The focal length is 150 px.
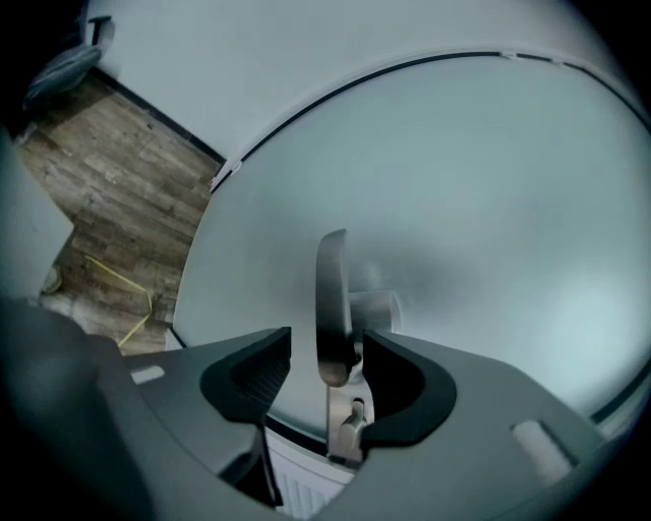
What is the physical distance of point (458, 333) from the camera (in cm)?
9.8

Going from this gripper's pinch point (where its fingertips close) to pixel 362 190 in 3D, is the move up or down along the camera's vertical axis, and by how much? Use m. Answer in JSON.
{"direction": "up", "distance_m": 0.146}

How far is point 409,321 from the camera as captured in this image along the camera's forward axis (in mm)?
125

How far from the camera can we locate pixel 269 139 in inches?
21.93

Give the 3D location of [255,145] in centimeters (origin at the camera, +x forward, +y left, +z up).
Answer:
(58.2, 32.9, 51.9)

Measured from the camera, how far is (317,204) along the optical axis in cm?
24.3

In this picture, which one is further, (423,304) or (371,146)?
(371,146)

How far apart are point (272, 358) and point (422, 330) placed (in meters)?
0.124

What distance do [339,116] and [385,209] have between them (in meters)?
0.350

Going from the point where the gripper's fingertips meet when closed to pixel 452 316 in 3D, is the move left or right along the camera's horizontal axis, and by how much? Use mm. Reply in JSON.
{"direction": "right", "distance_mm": 115}

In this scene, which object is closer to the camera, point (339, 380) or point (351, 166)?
point (339, 380)

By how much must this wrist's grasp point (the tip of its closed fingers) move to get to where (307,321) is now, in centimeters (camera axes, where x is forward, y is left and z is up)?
(8.6, 1.8, -3.2)

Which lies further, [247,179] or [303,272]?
[247,179]

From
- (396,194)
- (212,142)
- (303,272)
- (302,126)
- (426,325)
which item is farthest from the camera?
(212,142)

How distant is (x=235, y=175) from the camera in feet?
2.047

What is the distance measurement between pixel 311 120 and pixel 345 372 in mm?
612

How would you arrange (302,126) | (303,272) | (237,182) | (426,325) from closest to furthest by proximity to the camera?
(426,325)
(303,272)
(302,126)
(237,182)

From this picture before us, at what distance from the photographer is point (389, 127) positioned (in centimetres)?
22.0

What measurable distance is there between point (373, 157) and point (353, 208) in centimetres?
10.0

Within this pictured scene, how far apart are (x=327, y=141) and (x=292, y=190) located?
0.144m

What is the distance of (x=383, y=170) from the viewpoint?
19.4cm

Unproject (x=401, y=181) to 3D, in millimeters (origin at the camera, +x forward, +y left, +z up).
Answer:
(173, -95, 96)

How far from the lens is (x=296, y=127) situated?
44.2cm

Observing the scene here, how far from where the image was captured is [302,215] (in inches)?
10.06

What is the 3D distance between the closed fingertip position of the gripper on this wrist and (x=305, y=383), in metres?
0.124

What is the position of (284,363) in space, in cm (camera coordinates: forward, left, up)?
(9.0, 2.9, -7.2)

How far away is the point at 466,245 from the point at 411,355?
0.386ft
